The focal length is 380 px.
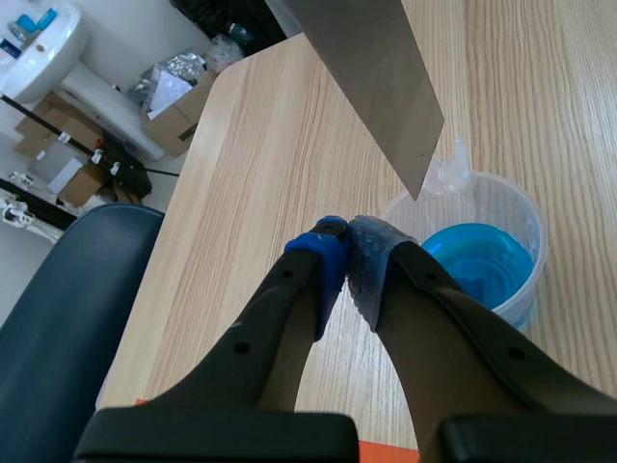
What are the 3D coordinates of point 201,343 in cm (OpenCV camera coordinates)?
(-11.1, 10.6, 37.9)

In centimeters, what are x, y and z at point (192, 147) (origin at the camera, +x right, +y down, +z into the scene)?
(-18.1, -13.9, 57.4)

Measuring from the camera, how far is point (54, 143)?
2.005m

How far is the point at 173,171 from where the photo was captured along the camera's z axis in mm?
2064

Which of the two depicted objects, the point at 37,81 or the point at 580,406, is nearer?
the point at 580,406

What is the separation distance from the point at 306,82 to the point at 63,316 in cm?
42.9

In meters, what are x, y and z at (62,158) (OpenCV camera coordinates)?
(-1.355, -0.434, 2.038)

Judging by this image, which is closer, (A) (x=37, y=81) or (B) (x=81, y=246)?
(B) (x=81, y=246)

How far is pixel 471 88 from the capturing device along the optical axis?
357 mm

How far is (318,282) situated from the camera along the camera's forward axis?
104 mm

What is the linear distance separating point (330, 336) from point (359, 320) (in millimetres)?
28

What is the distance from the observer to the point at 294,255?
4.08 inches

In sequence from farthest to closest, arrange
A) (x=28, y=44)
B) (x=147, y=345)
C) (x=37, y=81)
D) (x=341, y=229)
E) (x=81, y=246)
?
(x=28, y=44) > (x=37, y=81) > (x=81, y=246) > (x=147, y=345) > (x=341, y=229)

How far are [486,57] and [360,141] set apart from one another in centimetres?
14.4

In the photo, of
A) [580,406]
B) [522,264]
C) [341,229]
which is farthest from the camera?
[522,264]

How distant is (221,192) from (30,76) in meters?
1.778

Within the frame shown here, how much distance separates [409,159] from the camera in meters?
0.203

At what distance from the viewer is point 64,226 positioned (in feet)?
5.103

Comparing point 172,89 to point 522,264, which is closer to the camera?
point 522,264

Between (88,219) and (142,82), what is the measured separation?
1.837m

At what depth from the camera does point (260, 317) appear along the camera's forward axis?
0.251ft

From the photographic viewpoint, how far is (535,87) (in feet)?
1.060

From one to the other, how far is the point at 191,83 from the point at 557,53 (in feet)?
6.236
